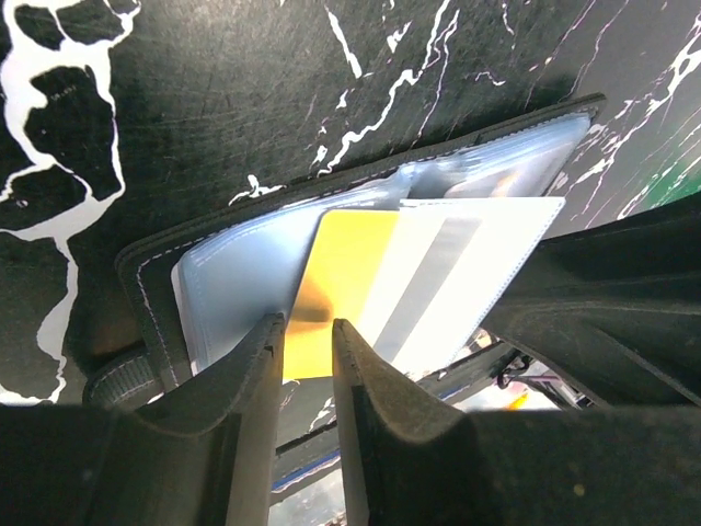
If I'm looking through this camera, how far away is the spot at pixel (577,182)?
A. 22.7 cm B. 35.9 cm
A.
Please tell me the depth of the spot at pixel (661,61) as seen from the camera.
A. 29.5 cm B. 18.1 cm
B.
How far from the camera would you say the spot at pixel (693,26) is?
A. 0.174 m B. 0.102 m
A.
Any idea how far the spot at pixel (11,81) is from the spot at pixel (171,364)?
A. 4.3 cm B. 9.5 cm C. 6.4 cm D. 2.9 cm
B.
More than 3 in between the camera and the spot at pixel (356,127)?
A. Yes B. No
A.
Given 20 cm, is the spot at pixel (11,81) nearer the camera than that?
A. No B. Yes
B.
